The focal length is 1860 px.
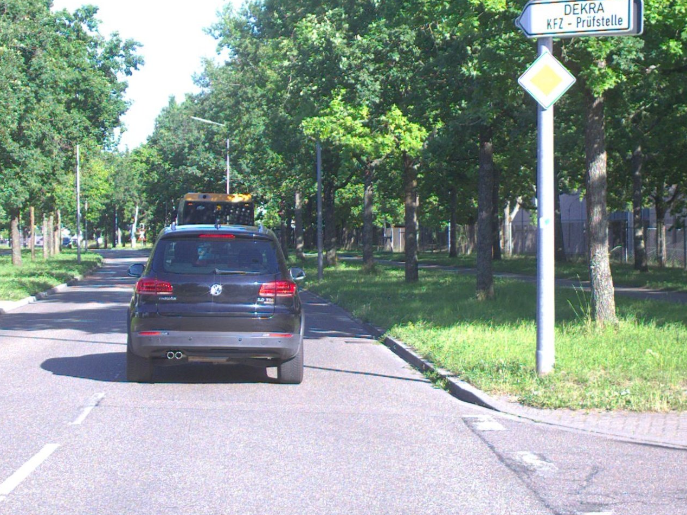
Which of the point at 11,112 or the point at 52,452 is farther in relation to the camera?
the point at 11,112

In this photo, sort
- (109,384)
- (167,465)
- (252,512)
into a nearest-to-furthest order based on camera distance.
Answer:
1. (252,512)
2. (167,465)
3. (109,384)

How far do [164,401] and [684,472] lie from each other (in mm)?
6120

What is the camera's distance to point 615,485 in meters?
11.8

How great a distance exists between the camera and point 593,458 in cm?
1318

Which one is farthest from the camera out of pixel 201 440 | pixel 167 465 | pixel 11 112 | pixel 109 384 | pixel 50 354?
pixel 11 112

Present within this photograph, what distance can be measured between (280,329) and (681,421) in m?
4.29

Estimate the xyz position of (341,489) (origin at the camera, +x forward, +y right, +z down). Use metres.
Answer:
(11.40, -0.01, 1.41)

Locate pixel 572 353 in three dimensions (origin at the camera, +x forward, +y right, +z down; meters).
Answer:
(20.40, 2.50, 1.04)

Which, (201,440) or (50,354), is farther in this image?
(50,354)

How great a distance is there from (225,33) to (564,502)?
51424mm

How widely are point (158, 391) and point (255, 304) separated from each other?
133 cm

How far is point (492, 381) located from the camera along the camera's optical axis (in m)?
18.8

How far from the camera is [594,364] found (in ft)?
61.7

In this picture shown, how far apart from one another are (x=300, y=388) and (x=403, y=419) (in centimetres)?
283

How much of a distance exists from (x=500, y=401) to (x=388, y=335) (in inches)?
435

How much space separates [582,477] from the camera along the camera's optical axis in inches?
478

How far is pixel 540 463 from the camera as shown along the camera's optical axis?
12.9 meters

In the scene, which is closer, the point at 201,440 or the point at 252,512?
the point at 252,512

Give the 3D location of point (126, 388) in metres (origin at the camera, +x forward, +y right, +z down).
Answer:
(18.44, -2.16, 1.30)

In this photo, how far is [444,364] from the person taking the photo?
21.5 metres

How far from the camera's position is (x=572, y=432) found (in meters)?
15.2

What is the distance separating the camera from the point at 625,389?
695 inches
